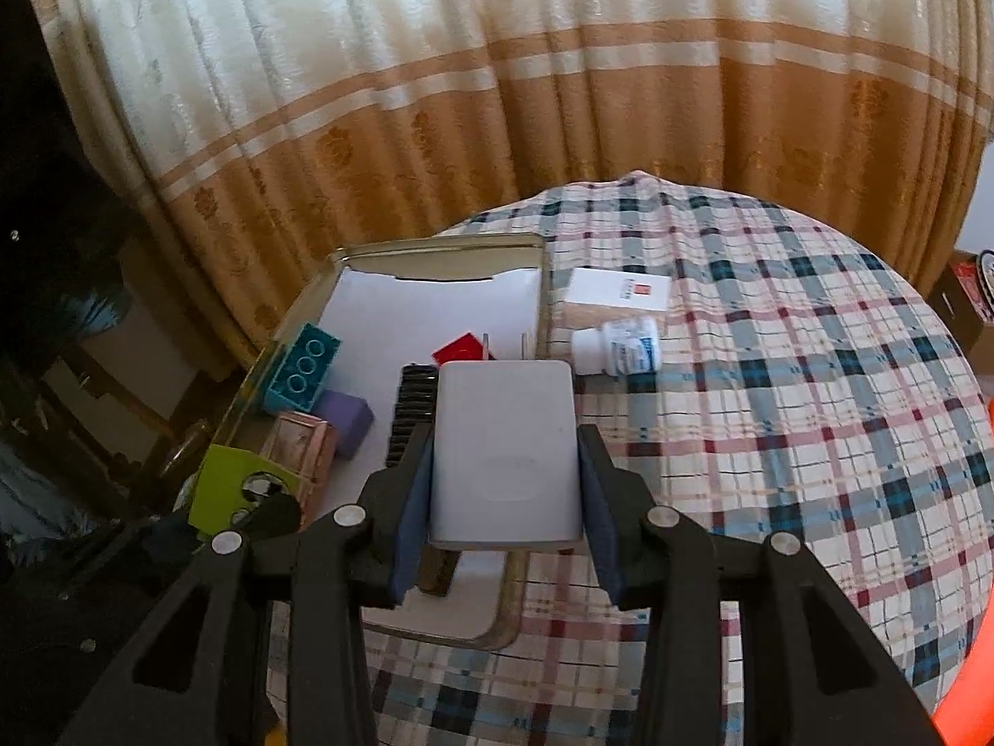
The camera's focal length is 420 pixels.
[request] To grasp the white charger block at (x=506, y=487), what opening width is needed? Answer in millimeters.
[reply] 38 mm
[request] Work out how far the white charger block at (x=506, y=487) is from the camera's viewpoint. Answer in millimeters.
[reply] 104 mm
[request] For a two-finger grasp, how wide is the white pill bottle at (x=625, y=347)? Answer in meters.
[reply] 0.035 m
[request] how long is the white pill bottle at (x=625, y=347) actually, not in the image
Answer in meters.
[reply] 0.056 m
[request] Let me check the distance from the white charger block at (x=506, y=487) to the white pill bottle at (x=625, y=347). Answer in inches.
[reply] 6.6 in
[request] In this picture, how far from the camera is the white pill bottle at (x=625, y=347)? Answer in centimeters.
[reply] 25.1 cm
